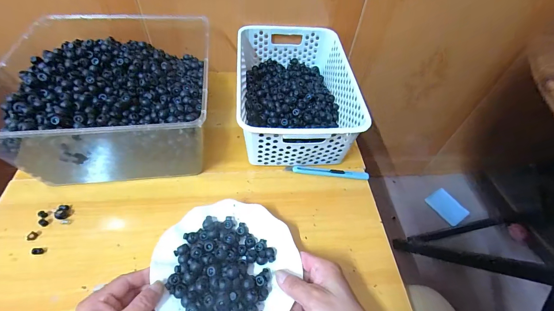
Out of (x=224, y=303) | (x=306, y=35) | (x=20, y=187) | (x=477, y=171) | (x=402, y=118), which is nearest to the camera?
(x=224, y=303)

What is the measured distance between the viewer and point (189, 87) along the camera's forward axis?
1.616 ft

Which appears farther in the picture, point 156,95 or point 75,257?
point 156,95

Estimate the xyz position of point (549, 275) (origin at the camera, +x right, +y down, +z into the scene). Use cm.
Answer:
(50.0, 22.0, 51.2)

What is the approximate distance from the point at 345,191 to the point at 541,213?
2.585 ft

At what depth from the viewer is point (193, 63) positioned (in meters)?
0.561

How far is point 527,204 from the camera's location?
898mm

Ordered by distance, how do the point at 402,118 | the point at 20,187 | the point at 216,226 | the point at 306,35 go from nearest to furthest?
the point at 216,226 < the point at 20,187 < the point at 306,35 < the point at 402,118

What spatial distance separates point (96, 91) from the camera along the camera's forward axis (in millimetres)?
459

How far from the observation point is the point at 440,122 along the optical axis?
3.798 feet

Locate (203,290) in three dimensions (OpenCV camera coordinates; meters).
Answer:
(-0.088, 0.162, 0.335)

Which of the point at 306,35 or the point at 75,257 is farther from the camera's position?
the point at 306,35

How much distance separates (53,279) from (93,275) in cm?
5.0

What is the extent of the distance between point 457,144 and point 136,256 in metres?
1.170

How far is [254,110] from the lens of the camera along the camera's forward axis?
0.522 metres

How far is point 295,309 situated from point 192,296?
126 millimetres

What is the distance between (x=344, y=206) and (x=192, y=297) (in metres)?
0.267

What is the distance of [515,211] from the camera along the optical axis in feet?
3.128

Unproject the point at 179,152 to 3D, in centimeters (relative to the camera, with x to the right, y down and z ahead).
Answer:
(-15.8, -0.6, 45.3)

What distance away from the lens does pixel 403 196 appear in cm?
115.0

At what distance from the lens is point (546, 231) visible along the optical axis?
0.867 m

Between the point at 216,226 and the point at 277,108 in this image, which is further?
the point at 277,108

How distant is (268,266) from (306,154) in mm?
189
